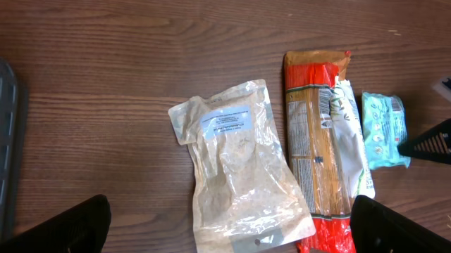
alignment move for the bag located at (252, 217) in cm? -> 3.5 centimeters right, 16.7 centimeters down
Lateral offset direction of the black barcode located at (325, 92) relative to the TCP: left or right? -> right
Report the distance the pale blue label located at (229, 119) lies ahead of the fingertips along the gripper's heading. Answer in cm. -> approximately 21.4 centimeters
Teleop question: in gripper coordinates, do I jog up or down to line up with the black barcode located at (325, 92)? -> down
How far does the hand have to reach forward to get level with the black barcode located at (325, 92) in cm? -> approximately 23.2 centimeters
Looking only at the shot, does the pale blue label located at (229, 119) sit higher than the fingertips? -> yes
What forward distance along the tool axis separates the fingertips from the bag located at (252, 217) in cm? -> approximately 14.7 centimeters
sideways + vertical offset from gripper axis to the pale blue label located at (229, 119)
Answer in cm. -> 0.4 centimeters right, 5.6 centimeters down
